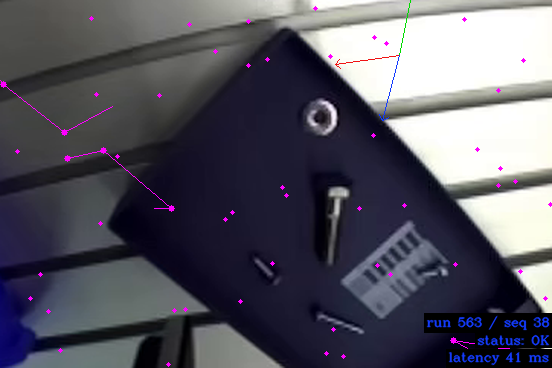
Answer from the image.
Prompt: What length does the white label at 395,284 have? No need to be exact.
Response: 5 cm

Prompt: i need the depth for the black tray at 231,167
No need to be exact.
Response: 29 cm

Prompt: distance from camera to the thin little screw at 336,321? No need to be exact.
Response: 32 cm

